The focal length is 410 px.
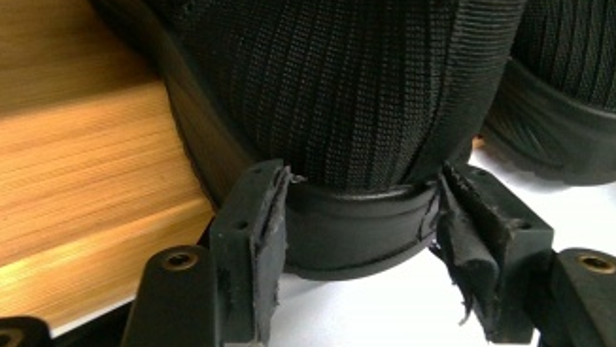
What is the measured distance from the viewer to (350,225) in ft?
0.320

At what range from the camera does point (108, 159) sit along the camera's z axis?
149 millimetres

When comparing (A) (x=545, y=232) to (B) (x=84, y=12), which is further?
(B) (x=84, y=12)

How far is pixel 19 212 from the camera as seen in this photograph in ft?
0.434

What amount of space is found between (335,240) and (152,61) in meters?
0.121

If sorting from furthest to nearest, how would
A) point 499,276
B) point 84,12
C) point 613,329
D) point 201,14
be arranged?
point 84,12, point 201,14, point 499,276, point 613,329

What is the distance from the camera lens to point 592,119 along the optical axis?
0.497 ft

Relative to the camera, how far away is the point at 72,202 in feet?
0.450

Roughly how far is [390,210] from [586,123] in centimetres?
10.9

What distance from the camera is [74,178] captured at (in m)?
0.142

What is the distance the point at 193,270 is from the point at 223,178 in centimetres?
5.4

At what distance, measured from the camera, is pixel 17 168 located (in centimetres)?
14.0

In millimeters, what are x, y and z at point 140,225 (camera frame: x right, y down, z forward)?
(-53, 17, 133)

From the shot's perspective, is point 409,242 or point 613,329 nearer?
point 613,329

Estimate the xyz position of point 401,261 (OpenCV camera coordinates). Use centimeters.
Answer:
(2.7, 2.5, 11.4)

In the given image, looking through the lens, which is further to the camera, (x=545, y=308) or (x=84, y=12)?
(x=84, y=12)

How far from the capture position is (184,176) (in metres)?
0.151

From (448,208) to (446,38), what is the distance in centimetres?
3.9

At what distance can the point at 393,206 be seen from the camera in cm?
9.6

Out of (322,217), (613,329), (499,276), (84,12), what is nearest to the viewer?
(613,329)

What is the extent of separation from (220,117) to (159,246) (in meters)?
0.051

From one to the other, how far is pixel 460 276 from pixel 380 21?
61 mm

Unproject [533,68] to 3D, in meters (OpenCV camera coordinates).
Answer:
(0.088, -0.041, 0.154)
